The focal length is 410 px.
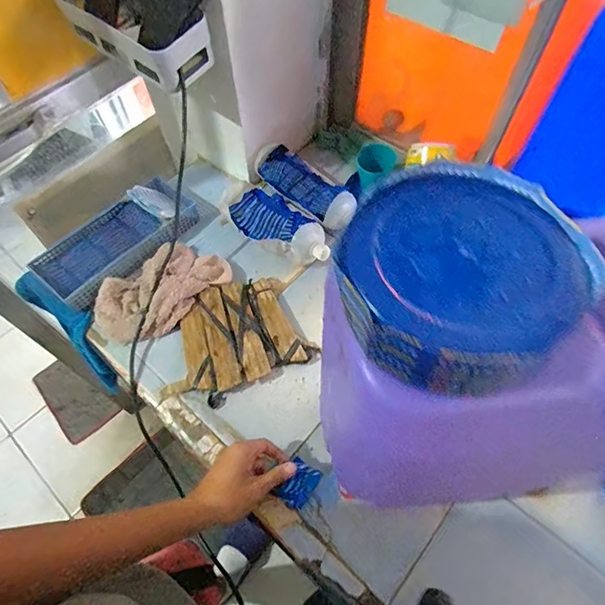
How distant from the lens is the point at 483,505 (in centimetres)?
53.9

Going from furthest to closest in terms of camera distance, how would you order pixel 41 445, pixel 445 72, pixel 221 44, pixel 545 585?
pixel 41 445 → pixel 445 72 → pixel 221 44 → pixel 545 585

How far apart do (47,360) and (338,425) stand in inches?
61.05

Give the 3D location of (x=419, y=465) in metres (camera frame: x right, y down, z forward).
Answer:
(0.155, 0.216, 0.540)

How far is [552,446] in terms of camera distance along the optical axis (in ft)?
1.688

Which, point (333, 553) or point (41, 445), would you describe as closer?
point (333, 553)

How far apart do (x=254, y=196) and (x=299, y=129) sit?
0.742 feet

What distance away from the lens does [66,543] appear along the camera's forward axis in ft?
1.284

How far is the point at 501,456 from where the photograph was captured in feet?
1.749

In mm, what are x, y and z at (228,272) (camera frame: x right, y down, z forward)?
(-132, -54, 731)

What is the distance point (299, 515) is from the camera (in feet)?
1.737

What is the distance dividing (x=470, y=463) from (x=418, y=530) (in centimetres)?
10.9

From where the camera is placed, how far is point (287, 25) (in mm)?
721

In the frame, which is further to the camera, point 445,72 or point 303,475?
point 445,72

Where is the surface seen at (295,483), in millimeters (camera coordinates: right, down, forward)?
(-8, 231, 521)

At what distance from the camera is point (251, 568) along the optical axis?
121.9 cm

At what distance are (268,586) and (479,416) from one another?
3.351ft

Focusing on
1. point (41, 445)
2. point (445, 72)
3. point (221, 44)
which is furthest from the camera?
point (41, 445)

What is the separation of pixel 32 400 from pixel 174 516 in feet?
5.066

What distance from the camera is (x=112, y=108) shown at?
5.035 feet

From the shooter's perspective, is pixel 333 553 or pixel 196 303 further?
pixel 196 303

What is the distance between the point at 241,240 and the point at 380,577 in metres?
0.577

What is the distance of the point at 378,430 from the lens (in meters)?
0.538
